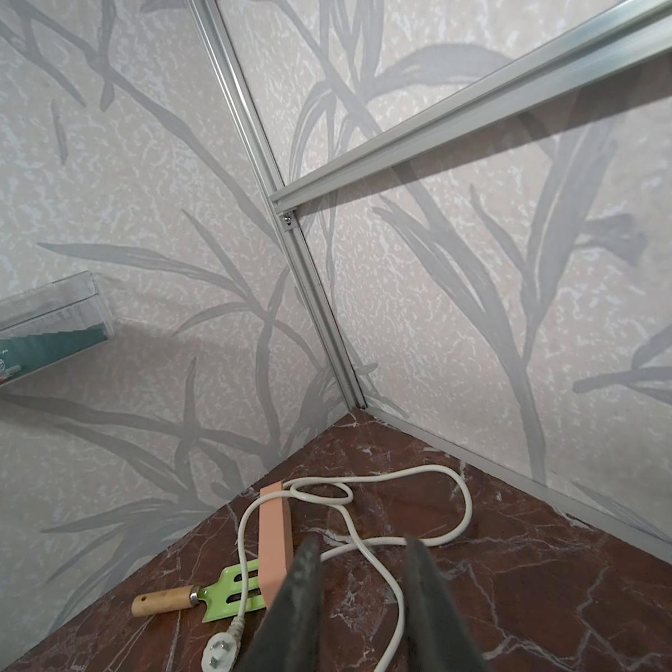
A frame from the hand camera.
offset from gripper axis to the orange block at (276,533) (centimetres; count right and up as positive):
-10, -31
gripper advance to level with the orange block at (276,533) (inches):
10
